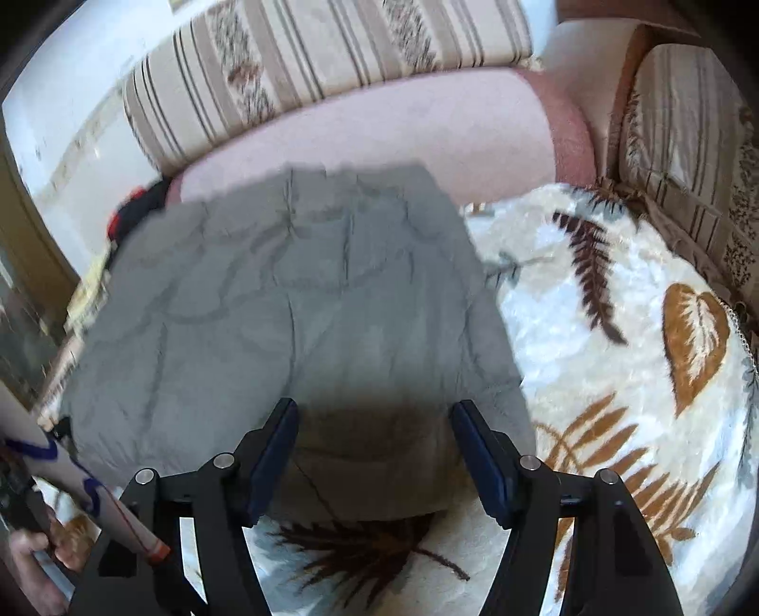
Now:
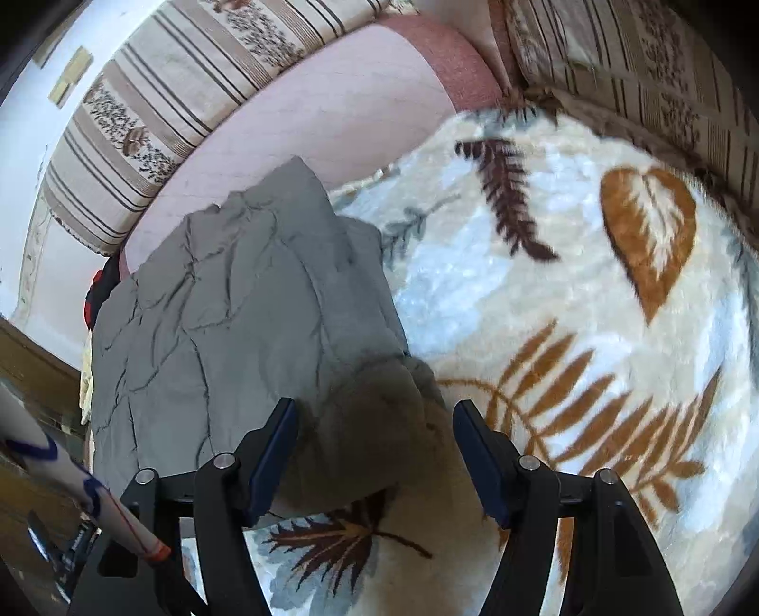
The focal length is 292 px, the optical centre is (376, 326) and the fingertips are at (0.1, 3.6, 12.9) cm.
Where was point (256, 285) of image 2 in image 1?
[384, 266]
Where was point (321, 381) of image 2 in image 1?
[463, 382]
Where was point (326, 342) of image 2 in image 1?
[467, 350]
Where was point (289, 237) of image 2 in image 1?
[431, 233]
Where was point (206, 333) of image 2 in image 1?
[307, 292]
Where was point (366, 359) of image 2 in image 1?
[500, 377]
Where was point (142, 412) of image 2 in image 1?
[186, 348]
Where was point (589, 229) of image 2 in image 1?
[651, 328]
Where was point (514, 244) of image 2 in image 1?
[594, 320]
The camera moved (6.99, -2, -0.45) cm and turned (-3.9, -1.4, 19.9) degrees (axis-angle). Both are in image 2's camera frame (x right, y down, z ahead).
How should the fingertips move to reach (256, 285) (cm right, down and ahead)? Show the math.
Same point in image 1: (384, 266)
Lens distortion: small
Corrected for the turn = (384, 266) rotated by (3.9, 1.4, -19.9) degrees = (366, 245)
Shift in x = 366 − 256 = 110 px
Pixels from centre = 366 − 376 = -10 px
Depth = (focal length × move right − pixels from centre × move ahead) ÷ shift = (292 × 6.99 − (-10) × (-0.45)) ÷ 110 = (2041.08 − 4.5) ÷ 110 = 2036.58 ÷ 110 = 18.5 cm
Right of the camera ≈ -8.1 cm
Down from the camera ≈ -2.8 cm
Offset = (right, down, depth) − fingertips = (-8.1, -2.8, 18.5) − (0.1, 3.6, 12.9) = (-8.2, -6.4, 5.6) cm
Between the fingers? no
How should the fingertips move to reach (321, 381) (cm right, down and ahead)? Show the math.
Same point in image 1: (463, 382)
Lens distortion: small
Corrected for the turn = (463, 382) rotated by (3.9, 1.4, -19.9) degrees = (481, 328)
Shift in x = 481 − 321 = 160 px
Pixels from centre = 481 − 376 = 105 px
Depth = (focal length × move right − pixels from centre × move ahead) ÷ shift = (292 × 6.99 − 105 × (-0.45)) ÷ 160 = (2041.08 − (-47.25)) ÷ 160 = 2088.33 ÷ 160 = 13.1 cm
Right of the camera = (x − centre x) × depth ÷ focal length = (321 − 376) × 13.1 ÷ 292 = -2.5 cm
Down from the camera = (y − centre y) × depth ÷ focal length = (381 − 326) × 13.1 ÷ 292 = 2.5 cm
Offset = (right, down, depth) − fingertips = (-2.5, 2.5, 13.1) − (0.1, 3.6, 12.9) = (-2.6, -1.1, 0.2) cm
Between the fingers? maybe
